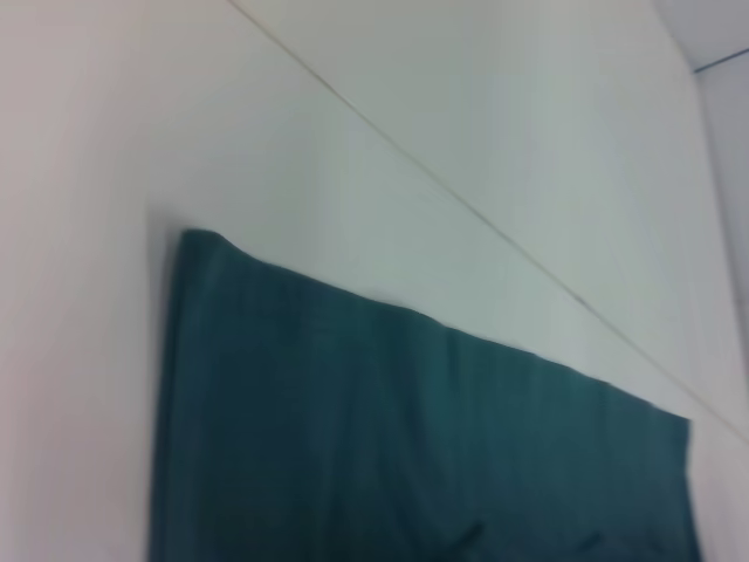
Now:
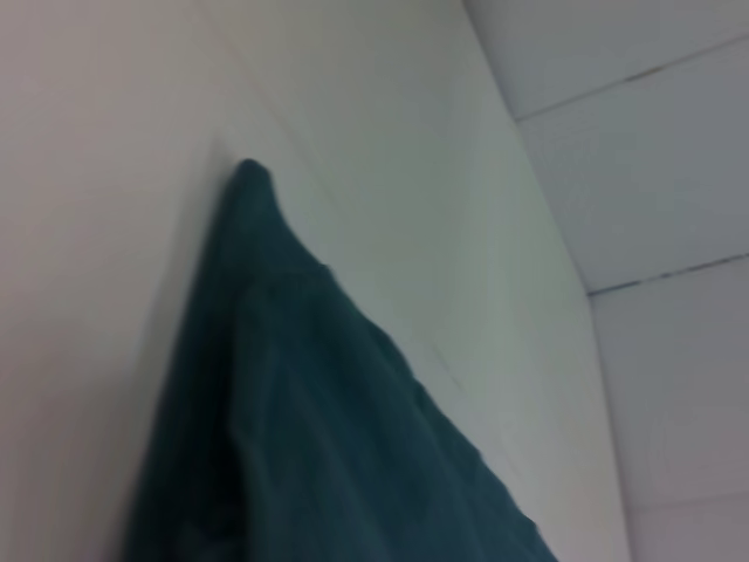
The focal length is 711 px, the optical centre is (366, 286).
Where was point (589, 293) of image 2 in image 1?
[695, 69]
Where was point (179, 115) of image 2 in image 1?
[120, 72]
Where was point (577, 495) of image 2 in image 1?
[672, 307]
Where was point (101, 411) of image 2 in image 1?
[84, 405]
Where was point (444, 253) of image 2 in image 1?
[484, 98]
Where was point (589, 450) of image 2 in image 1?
[691, 253]
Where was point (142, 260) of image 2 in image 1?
[103, 246]
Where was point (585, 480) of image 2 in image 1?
[685, 287]
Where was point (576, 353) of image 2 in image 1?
[677, 148]
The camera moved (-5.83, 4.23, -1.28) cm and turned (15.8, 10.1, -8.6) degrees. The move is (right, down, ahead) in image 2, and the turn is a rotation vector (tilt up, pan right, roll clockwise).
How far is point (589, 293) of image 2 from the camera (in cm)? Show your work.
Match in image 1: (695, 69)
Lens distortion: small
With the camera's turn undone = (695, 69) rotated by (-15.8, -10.1, 8.6) degrees = (556, 315)
Shift in x = 556 − 589 = -33 px
Pixels from centre = 556 − 366 = 190 px
Depth = (focal length × move right − pixels from centre × move ahead) ÷ shift = (711 × (-5.83) − 190 × (-1.28)) ÷ (-33) = (-4145.13 − (-243.2)) ÷ (-33) = -3901.93 ÷ (-33) = 118.2 cm
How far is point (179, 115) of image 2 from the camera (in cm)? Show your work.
Match in image 1: (120, 72)
Lens distortion: small
With the camera's turn undone = (120, 72) rotated by (-15.8, -10.1, 8.6) degrees = (8, 222)
Shift in x = 8 − 179 = -171 px
Pixels from centre = 8 − 366 = -358 px
Depth = (focal length × move right − pixels from centre × move ahead) ÷ shift = (711 × (-5.83) − (-358) × (-1.28)) ÷ (-171) = (-4145.13 − 458.24) ÷ (-171) = -4603.37 ÷ (-171) = 26.9 cm
